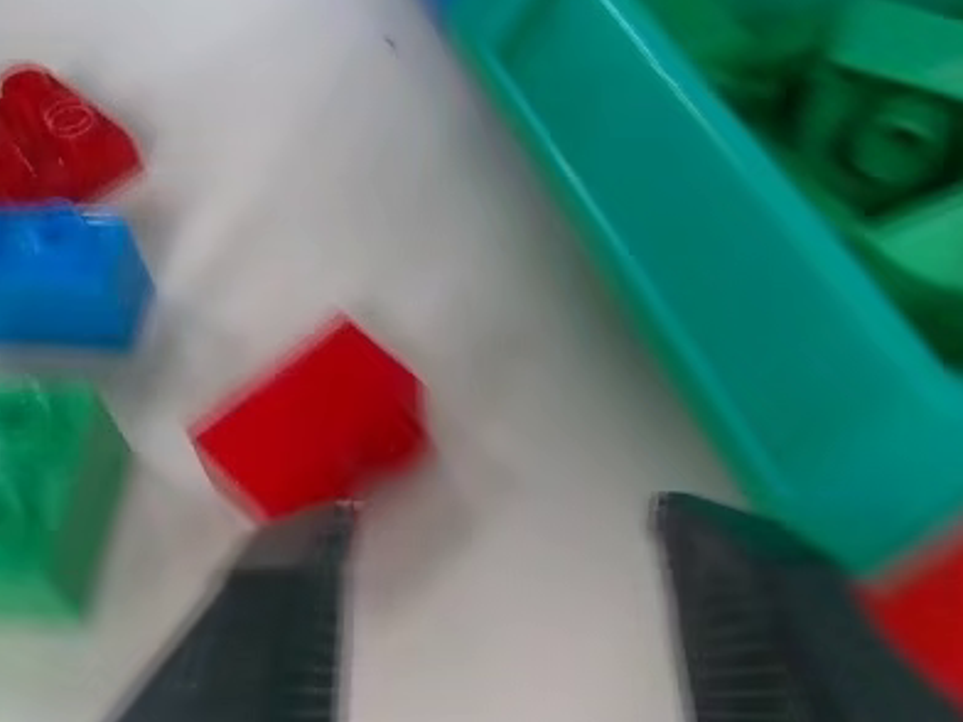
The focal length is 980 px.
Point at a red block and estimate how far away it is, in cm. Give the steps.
Location: (327, 426)
Opposite edges: (234, 495), (404, 369)
Span in the image = √((404 − 234)² + (495 − 369)²) = 212 px
True span ≈ 3.5 cm
Distance from the camera = focal length × true span ÷ span in the image = 980 × 3.5 ÷ 212 = 16.2 cm
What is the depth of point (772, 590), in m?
0.074
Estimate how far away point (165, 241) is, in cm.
20.0
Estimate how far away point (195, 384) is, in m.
0.183
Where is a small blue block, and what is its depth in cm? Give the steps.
Location: (55, 273)
Opposite edges: (30, 342), (37, 210)
Span in the image = √((37 − 30)² + (342 − 210)²) = 132 px
True span ≈ 2.5 cm
Distance from the camera = focal length × true span ÷ span in the image = 980 × 2.5 ÷ 132 = 18.6 cm
